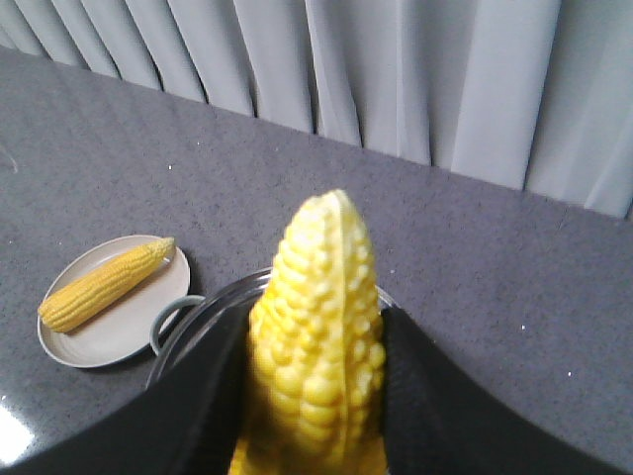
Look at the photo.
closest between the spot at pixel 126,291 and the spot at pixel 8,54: the spot at pixel 126,291
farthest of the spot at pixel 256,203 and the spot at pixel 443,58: the spot at pixel 256,203
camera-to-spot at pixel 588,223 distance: 60.2 cm
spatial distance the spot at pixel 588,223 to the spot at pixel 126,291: 58.4 cm
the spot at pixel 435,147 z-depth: 69.8 cm
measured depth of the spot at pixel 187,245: 68.9 cm
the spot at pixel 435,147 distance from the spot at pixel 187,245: 37.9 cm
